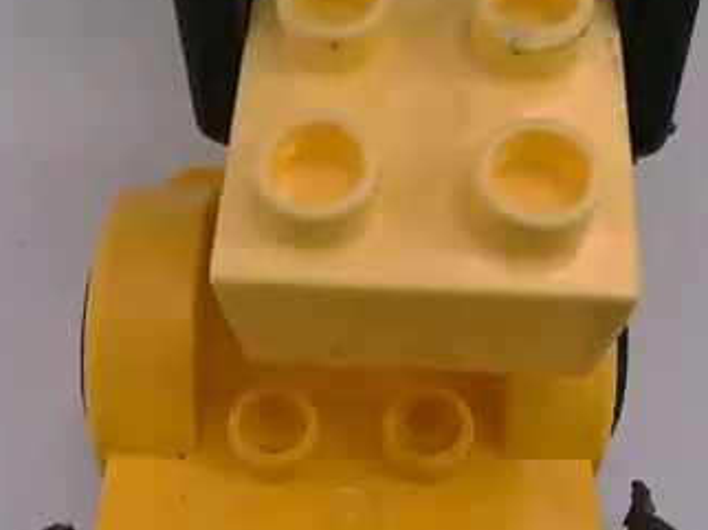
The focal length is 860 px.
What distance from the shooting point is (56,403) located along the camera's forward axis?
118 millimetres

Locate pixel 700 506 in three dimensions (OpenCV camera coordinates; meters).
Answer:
(0.045, 0.032, 0.113)

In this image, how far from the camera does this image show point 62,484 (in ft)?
0.367

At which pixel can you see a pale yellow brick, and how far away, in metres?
(427, 137), 0.070 metres

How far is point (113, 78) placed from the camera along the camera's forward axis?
156 millimetres

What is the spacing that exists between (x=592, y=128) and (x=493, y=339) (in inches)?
0.75

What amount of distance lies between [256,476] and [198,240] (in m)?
0.025

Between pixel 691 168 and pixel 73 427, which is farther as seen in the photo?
pixel 691 168

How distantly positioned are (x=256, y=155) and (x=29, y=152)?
89 millimetres

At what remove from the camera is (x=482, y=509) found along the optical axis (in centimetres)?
8.6

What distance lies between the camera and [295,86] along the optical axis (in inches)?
2.83

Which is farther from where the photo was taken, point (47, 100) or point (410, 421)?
point (47, 100)

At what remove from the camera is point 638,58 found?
76mm

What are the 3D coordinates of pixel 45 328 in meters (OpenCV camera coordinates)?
(-0.045, 0.009, 0.125)

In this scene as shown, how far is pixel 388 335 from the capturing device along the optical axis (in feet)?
0.236

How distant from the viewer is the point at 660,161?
0.147m

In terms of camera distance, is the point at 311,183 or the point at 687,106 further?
the point at 687,106

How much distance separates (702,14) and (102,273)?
135mm
